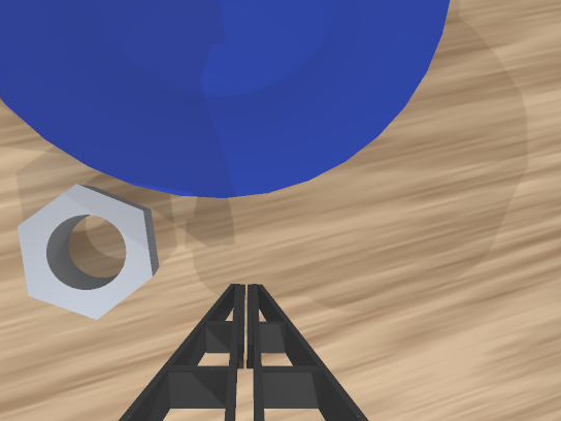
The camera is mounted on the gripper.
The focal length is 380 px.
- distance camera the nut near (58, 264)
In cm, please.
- 12 cm.
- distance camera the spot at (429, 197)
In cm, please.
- 16 cm.
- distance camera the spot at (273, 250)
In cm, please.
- 15 cm.
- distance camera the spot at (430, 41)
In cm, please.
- 14 cm.
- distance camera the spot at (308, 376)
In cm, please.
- 8 cm.
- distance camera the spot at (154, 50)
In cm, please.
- 14 cm.
